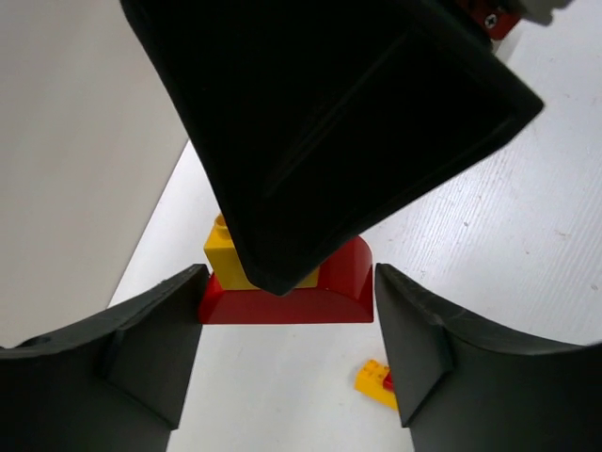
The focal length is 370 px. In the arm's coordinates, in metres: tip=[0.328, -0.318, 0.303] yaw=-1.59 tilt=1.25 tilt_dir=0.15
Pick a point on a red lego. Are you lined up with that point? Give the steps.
Red lego: pixel (341, 296)
Going straight down, the gripper lands at: (289, 271)
Offset right in the picture: about 0.029 m
Offset up in the picture: about -0.014 m
Picture right, in the arm's axes = (cos(yaw), sin(yaw)) = (cos(-1.59), sin(-1.59)) = (-0.019, -1.000)
Picture up, in the arm's axes = (-sin(yaw), cos(yaw)) = (1.000, -0.019)
Move = offset right * picture right + offset up * picture up = 0.029 * (-0.019, -1.000) + (-0.014) * (1.000, -0.019) = (-0.015, -0.029) m
Goal = tip + move = (0.328, -0.318) + (-0.015, -0.029) = (0.313, -0.347) m
Length of the move = sqrt((-0.015)^2 + (-0.029)^2) = 0.033 m
Lined up (within 0.02 m)? 0.033 >= 0.02, so no
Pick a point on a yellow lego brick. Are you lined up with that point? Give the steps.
Yellow lego brick: pixel (220, 251)
Going straight down, the gripper lands at: (289, 271)
Offset right in the picture: about 0.003 m
Offset up in the picture: about -0.003 m
Picture right, in the arm's axes = (cos(yaw), sin(yaw)) = (cos(-1.59), sin(-1.59)) = (-0.019, -1.000)
Picture up, in the arm's axes = (-sin(yaw), cos(yaw)) = (1.000, -0.019)
Move = offset right * picture right + offset up * picture up = 0.003 * (-0.019, -1.000) + (-0.003) * (1.000, -0.019) = (-0.003, -0.003) m
Goal = tip + move = (0.328, -0.318) + (-0.003, -0.003) = (0.325, -0.321) m
Length of the move = sqrt((-0.003)^2 + (-0.003)^2) = 0.004 m
Lined up (within 0.02 m)? 0.004 < 0.02, so yes
